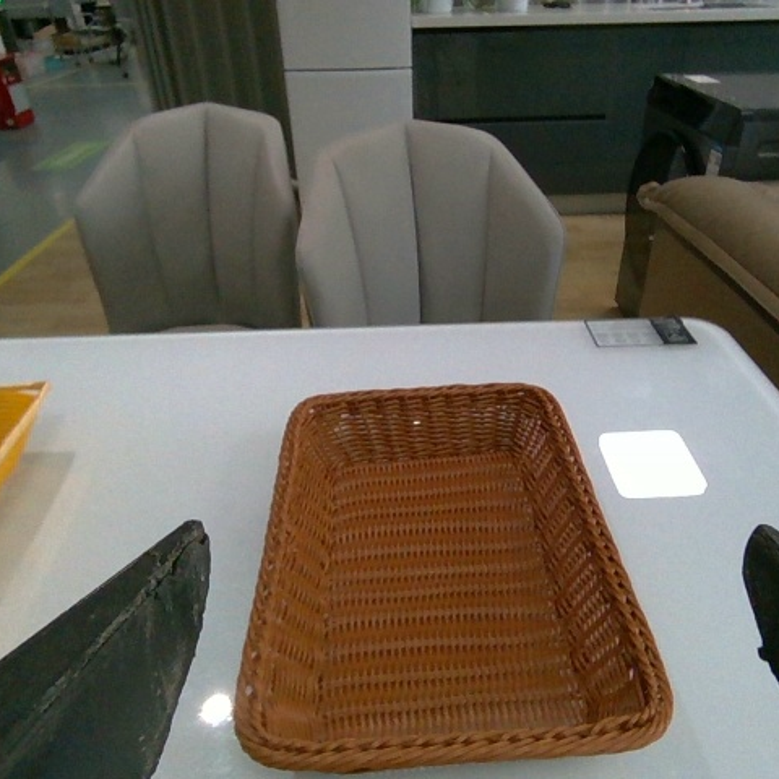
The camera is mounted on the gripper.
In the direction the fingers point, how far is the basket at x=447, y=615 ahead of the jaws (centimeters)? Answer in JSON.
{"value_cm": 25.2}

